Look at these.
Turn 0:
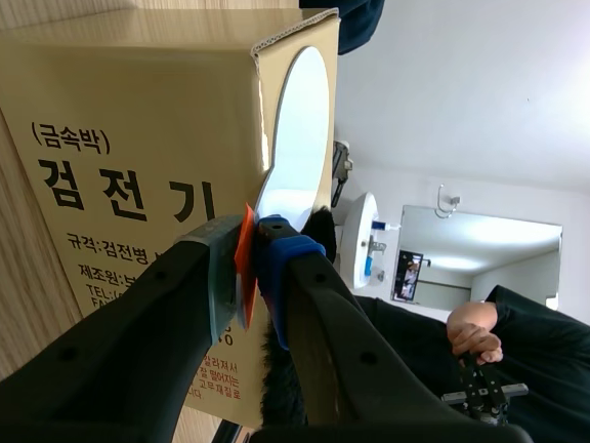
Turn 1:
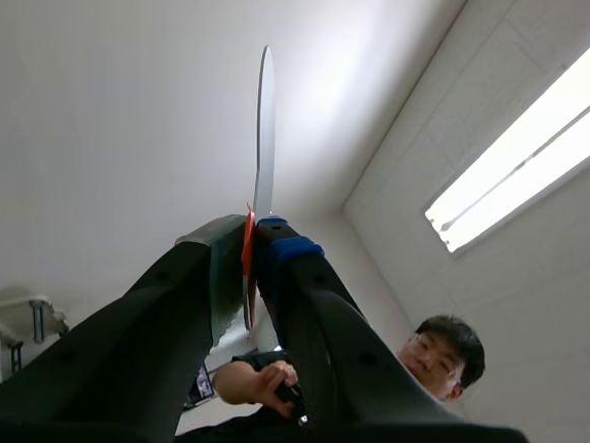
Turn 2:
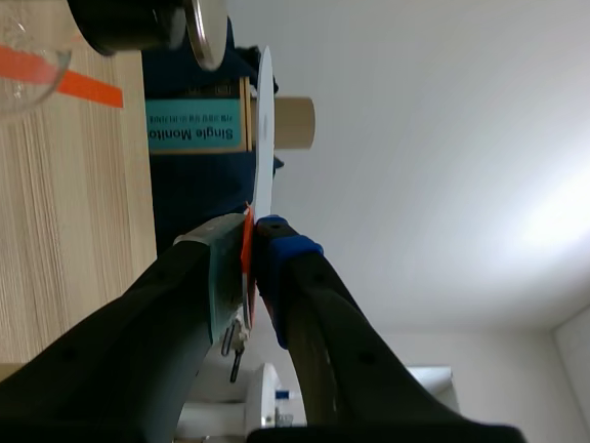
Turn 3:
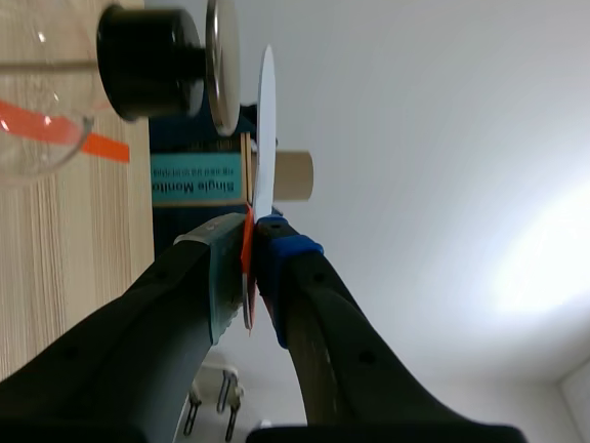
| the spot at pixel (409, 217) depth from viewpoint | 135 centimeters |
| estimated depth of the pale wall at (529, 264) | 152 centimeters |
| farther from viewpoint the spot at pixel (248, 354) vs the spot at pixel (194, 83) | the spot at pixel (248, 354) |
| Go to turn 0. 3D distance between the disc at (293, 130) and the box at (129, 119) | 5 centimeters |
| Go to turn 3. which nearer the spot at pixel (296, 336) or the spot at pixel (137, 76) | the spot at pixel (296, 336) |
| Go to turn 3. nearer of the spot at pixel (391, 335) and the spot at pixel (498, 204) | the spot at pixel (498, 204) |
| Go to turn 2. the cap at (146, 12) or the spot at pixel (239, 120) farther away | the spot at pixel (239, 120) |
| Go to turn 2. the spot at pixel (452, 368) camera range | 238 centimeters |
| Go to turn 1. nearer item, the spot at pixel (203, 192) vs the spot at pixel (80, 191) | the spot at pixel (80, 191) |
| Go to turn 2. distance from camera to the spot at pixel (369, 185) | 140 centimeters |
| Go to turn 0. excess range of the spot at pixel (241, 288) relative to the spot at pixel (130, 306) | 4 centimeters |
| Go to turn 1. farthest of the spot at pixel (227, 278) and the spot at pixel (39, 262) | the spot at pixel (39, 262) |
